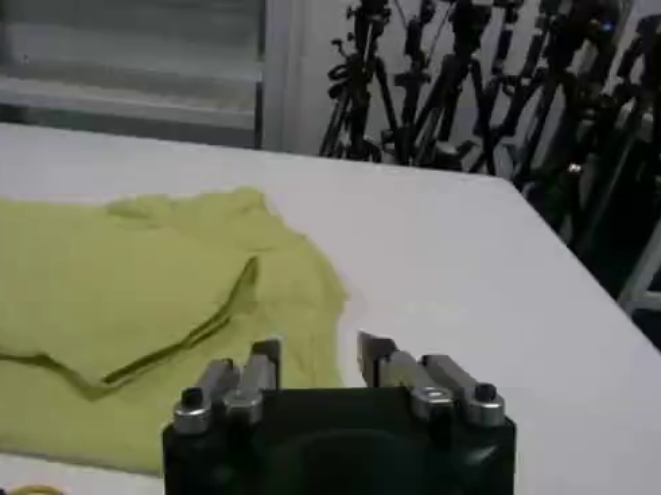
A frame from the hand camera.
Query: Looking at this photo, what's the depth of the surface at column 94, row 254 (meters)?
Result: 0.412 meters, roughly.
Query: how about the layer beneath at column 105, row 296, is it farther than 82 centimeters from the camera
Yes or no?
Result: No.
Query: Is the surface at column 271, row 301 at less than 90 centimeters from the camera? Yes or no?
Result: Yes.
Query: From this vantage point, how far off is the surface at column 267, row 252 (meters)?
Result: 0.448 meters or so.
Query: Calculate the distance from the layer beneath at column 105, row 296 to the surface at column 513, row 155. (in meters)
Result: That's roughly 1.381 meters.
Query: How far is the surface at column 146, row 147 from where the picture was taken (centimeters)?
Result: Depth: 69.0 centimeters.
